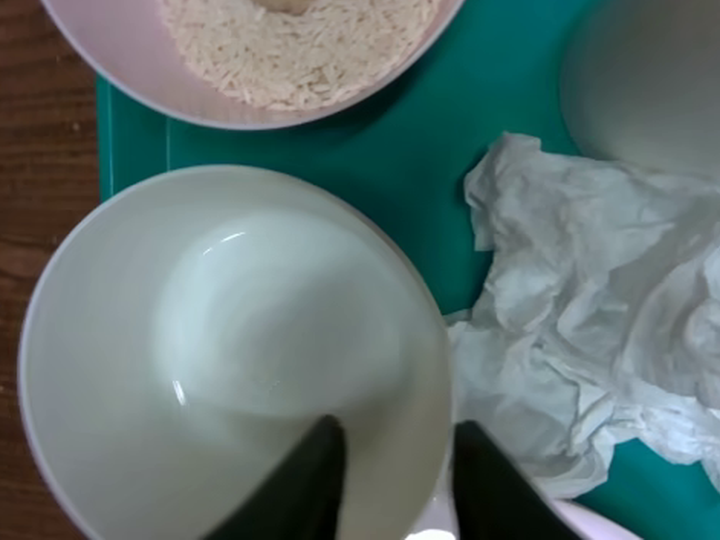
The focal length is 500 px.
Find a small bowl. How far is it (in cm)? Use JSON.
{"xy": [234, 318], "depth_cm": 15.6}
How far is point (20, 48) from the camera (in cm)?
17.4
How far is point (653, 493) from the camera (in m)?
0.17
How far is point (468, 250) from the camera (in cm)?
16.7
